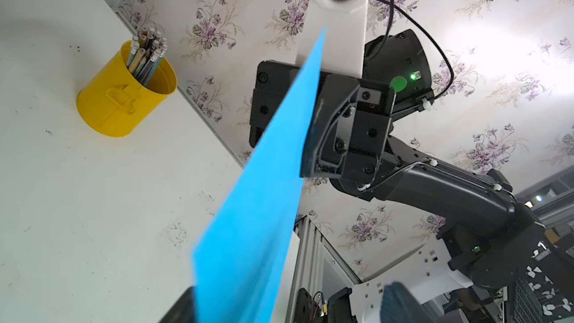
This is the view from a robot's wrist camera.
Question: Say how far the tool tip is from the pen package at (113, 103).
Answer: 44.1 cm away.

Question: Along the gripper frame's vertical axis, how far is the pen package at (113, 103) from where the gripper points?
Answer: It's 8.1 cm down.

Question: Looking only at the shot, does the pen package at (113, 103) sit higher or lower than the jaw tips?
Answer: The pen package at (113, 103) is higher in the shot.

